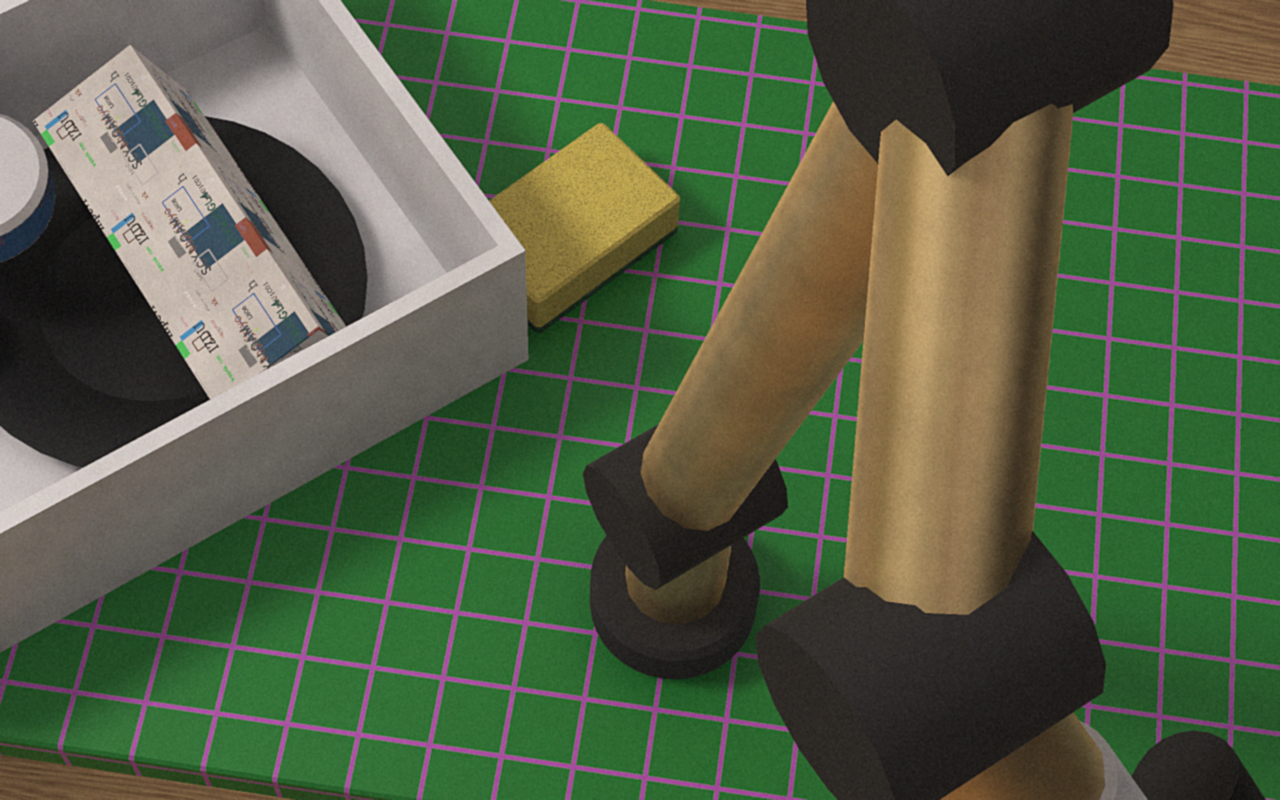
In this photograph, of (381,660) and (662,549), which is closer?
(662,549)

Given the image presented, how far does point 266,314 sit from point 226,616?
16.8cm

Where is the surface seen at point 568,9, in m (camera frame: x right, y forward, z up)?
(-0.045, 1.436, 0.247)

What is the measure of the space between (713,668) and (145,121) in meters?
0.432

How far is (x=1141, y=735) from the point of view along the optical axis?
1.220m

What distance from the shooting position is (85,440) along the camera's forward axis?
4.157ft

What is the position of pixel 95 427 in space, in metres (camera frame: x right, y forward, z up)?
(-0.305, 1.272, -0.015)

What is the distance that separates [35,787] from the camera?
2.119 m

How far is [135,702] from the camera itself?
47.71 inches

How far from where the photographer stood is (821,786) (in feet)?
3.941

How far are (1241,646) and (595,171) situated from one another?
0.455m

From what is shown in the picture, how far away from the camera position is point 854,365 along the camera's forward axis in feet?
4.335

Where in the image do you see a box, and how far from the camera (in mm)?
[186,223], 1229 mm

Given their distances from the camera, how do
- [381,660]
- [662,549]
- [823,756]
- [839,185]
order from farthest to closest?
[381,660], [662,549], [839,185], [823,756]

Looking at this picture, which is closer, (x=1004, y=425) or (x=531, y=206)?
(x=1004, y=425)

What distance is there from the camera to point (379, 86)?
126.2cm

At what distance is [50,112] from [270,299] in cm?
18.1

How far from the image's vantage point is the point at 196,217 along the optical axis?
4.030 ft
